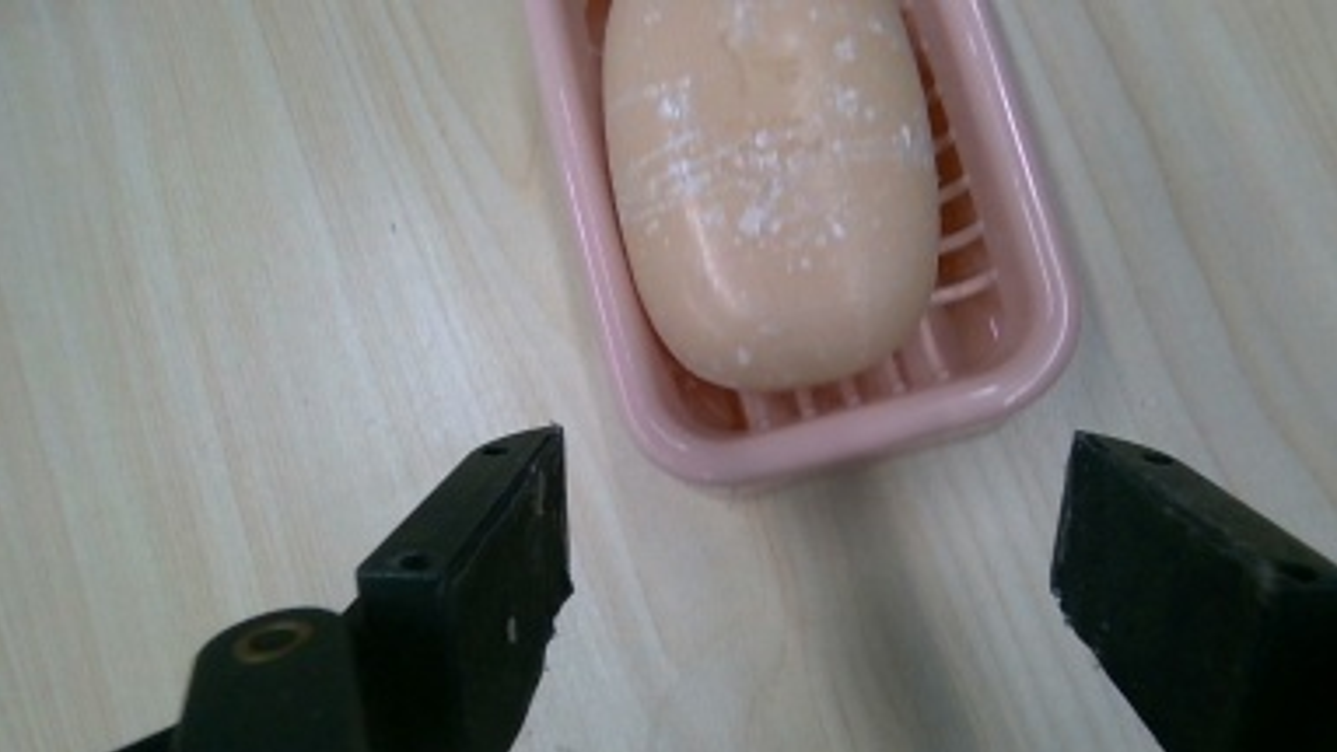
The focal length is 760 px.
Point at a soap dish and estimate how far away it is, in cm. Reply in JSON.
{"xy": [981, 358], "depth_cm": 14.4}
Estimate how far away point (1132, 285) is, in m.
0.17
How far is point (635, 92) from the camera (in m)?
0.14
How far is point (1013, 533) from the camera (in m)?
0.16
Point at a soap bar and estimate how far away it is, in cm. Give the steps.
Position in the image: (768, 110)
Edges: (617, 195), (936, 195)
Span in pixels = 936 − 617 = 319 px
Actual span ≈ 5.6 cm
Depth = focal length × actual span / span in pixels = 760 × 5.6 / 319 = 13.3 cm
